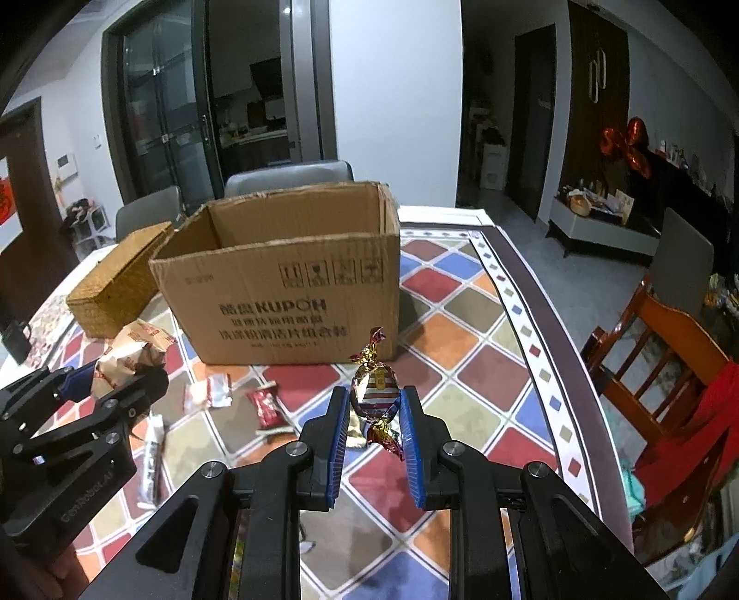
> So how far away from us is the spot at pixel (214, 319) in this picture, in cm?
approximately 24.7 cm
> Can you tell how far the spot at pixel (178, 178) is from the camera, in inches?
approximately 52.8 in
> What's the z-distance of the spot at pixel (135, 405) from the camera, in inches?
approximately 3.9 in
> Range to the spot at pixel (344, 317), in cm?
approximately 25.1 cm
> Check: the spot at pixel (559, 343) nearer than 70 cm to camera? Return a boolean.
true
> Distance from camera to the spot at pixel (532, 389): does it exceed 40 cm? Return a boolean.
false
